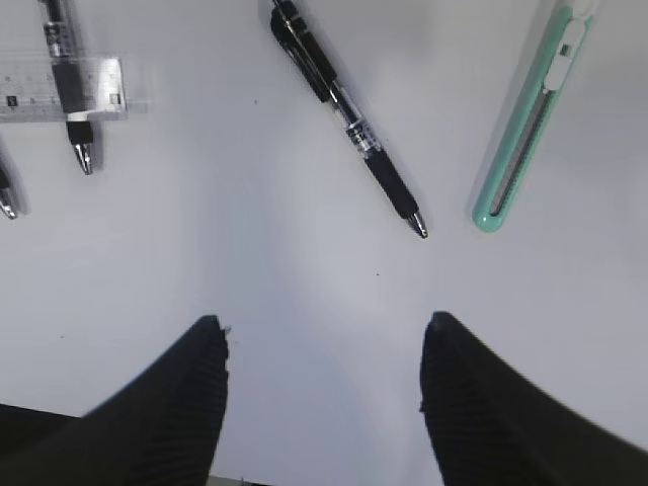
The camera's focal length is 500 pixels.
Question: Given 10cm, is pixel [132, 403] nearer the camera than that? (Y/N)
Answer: Y.

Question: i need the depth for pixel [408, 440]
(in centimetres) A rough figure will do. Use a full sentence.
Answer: The z-distance from the camera to pixel [408, 440] is 31cm.

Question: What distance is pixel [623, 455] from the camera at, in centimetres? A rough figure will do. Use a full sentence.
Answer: Pixel [623, 455] appears at a camera distance of 7cm.

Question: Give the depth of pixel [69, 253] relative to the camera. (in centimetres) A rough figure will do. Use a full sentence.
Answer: The estimated depth of pixel [69, 253] from the camera is 28cm.

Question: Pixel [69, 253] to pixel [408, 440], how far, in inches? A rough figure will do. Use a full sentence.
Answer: The distance of pixel [69, 253] from pixel [408, 440] is about 9in.

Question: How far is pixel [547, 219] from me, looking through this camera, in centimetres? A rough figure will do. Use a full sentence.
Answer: In camera coordinates, pixel [547, 219] has a depth of 28cm.

